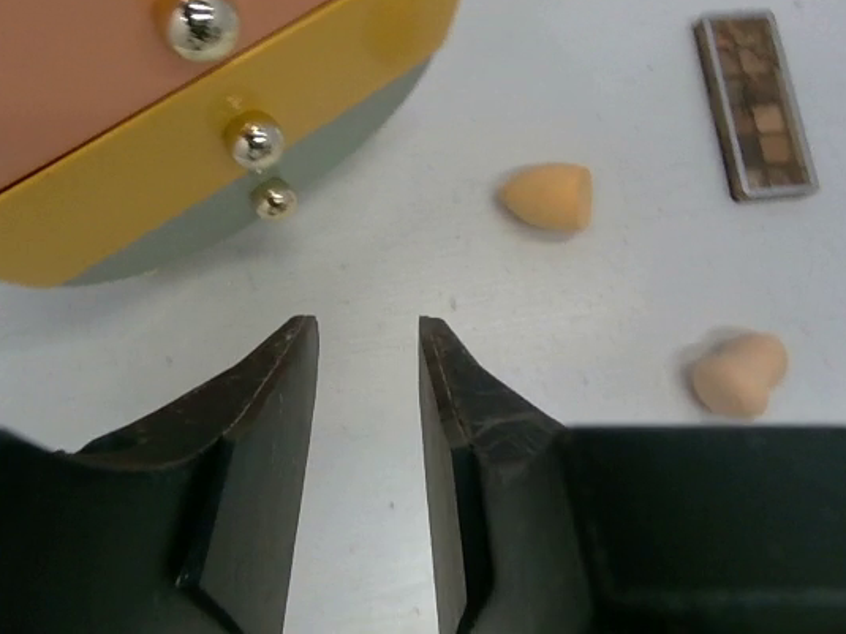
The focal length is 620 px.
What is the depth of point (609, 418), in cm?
35.9
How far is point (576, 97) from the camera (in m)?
0.403
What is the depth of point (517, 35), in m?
0.411
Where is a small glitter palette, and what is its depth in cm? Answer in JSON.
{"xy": [767, 158], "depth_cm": 39.5}
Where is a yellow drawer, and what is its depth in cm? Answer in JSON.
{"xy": [127, 182], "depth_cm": 22.3}
